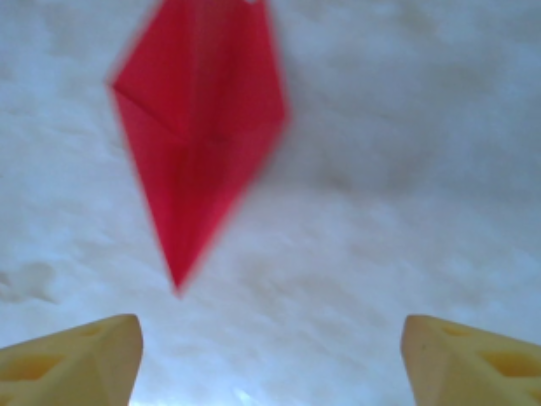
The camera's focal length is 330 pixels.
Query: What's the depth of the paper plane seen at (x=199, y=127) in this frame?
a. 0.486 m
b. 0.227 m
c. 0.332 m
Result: b
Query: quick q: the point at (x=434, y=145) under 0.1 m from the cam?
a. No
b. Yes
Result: a
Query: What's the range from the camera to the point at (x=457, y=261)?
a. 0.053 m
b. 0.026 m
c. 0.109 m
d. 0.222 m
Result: d
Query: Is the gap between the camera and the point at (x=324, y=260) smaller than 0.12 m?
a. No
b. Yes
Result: a
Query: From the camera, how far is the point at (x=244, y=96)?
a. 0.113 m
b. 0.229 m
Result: b
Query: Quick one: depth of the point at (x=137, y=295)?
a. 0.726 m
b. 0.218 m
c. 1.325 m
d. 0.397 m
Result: b
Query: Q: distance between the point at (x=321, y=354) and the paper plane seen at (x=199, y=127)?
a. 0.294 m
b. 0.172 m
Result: b
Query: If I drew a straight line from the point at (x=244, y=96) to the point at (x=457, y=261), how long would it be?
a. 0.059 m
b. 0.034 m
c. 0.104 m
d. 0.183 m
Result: d
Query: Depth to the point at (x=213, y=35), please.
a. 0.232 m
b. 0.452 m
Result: a
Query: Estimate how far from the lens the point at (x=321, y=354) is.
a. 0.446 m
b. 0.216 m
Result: b
